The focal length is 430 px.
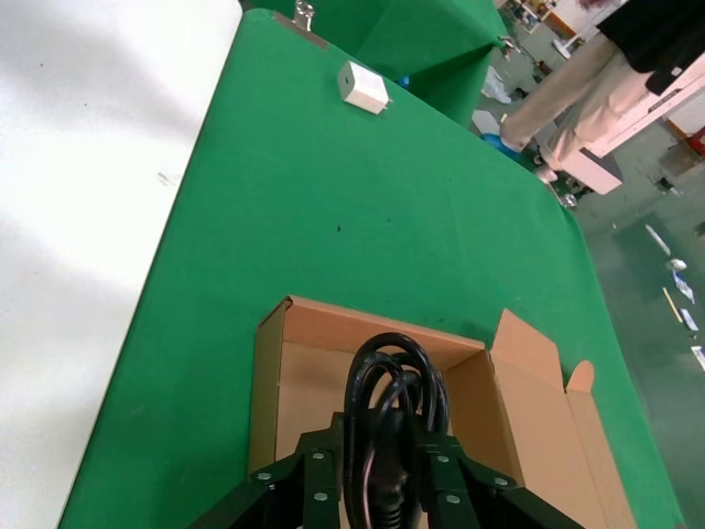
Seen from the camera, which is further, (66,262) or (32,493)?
(66,262)

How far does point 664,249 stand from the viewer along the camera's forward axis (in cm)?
363.2

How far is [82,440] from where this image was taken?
216 millimetres

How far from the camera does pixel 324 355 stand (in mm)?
311

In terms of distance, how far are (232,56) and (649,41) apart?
223.5 centimetres

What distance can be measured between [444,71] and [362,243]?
91.3cm

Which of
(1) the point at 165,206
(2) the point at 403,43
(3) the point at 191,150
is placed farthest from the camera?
(2) the point at 403,43

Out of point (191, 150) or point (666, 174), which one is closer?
point (191, 150)

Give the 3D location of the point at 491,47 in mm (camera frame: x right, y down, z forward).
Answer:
(340, -544, 1062)

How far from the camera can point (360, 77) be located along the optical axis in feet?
1.680

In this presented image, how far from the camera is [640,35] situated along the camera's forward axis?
1.956 meters

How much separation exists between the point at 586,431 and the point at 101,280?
47.0cm

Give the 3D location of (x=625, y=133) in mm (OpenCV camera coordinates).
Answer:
(1695, -837, 2679)

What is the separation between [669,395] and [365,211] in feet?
8.871

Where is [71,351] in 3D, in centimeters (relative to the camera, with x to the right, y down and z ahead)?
(-15.4, 4.5, 23.2)

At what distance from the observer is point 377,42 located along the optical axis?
1.021m

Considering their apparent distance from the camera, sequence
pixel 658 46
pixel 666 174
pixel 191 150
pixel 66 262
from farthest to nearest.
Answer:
pixel 666 174 > pixel 658 46 > pixel 191 150 > pixel 66 262

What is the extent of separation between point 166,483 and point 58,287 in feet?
0.412

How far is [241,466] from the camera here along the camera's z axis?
0.252m

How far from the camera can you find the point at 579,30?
17.283 feet

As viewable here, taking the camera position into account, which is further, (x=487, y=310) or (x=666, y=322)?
(x=666, y=322)

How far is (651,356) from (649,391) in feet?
1.011

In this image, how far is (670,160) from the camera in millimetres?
5576
